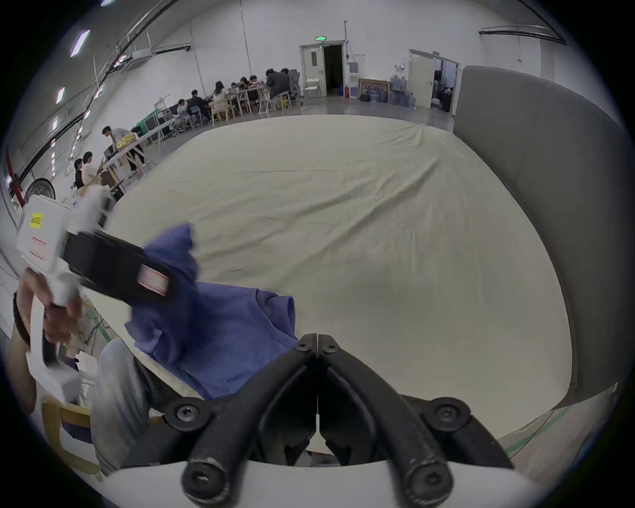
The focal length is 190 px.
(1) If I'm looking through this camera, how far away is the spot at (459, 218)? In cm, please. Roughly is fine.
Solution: 36 cm
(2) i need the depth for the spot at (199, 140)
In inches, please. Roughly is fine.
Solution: 41 in
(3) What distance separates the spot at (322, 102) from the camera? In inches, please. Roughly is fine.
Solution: 168 in
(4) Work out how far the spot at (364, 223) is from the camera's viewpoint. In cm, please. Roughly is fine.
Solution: 37 cm
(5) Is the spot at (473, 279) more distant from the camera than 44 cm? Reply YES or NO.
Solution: NO
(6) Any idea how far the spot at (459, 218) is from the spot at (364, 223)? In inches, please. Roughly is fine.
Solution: 10 in
